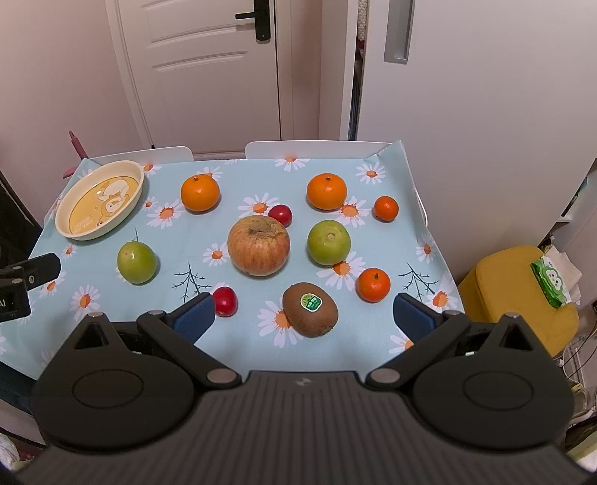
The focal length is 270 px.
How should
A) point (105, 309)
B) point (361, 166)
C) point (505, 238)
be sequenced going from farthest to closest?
point (505, 238)
point (361, 166)
point (105, 309)

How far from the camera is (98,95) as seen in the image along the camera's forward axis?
36.27 inches

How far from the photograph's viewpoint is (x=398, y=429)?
3.9 centimetres

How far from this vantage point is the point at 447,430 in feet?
0.12

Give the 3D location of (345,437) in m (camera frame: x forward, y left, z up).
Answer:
(0.039, -0.008, -0.037)

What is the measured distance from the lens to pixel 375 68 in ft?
1.41

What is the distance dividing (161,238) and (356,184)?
317 mm

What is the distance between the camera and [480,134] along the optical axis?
0.52 m

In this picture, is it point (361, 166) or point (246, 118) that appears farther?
point (246, 118)

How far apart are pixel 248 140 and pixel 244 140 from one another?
18 mm

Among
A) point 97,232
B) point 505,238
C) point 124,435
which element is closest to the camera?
point 124,435

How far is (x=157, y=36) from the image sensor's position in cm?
94.1

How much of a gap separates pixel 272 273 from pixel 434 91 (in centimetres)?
45.5

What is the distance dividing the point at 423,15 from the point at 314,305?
492mm

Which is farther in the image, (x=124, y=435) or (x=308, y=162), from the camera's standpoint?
(x=308, y=162)

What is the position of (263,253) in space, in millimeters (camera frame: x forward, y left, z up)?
(290, 41, -26)

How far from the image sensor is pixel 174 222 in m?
0.39

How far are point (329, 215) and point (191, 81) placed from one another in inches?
46.10

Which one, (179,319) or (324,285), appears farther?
(324,285)

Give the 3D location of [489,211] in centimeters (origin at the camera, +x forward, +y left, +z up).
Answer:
(70.8, -57.1, 5.2)

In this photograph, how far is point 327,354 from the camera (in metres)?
0.27

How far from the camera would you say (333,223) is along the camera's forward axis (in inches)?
12.86

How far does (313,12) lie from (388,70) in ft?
2.63
